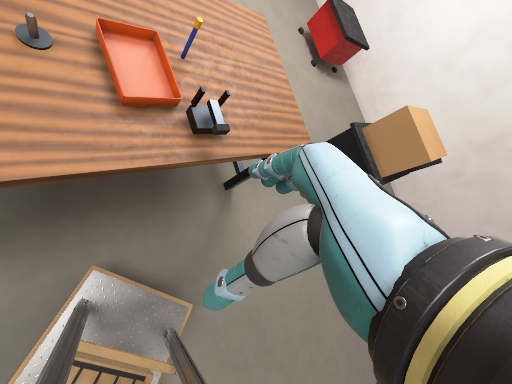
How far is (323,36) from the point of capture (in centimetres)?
318.3

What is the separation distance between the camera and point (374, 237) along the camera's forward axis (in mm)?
72

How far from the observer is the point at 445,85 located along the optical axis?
3101 mm

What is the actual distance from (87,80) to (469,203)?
4314 mm

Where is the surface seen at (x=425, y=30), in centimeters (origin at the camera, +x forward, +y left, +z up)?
(315.0, -239.0, 227.7)

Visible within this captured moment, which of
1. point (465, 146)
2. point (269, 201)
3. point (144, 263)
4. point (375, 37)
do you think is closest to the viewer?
point (144, 263)

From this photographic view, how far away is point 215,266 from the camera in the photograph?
1.576 metres

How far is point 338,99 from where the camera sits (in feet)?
11.686

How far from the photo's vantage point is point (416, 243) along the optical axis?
0.069m

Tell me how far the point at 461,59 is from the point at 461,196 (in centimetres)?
183.9

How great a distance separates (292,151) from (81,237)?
4.686ft

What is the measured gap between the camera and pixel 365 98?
12.764 ft

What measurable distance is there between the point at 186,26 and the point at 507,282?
1171 mm

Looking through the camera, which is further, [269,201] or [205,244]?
[269,201]

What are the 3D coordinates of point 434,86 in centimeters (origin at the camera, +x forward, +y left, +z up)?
(318.8, -254.7, 150.5)

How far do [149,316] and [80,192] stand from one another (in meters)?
0.769

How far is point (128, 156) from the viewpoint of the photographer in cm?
64.4

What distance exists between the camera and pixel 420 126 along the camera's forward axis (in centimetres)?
196.5

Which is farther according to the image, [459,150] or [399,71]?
[399,71]

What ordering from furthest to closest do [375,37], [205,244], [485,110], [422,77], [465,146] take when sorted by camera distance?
[375,37]
[422,77]
[465,146]
[485,110]
[205,244]

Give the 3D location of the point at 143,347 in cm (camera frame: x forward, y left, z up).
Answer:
(107.2, 54.0, -74.6)

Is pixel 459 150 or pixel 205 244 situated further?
pixel 459 150

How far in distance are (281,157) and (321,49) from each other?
12.491 feet
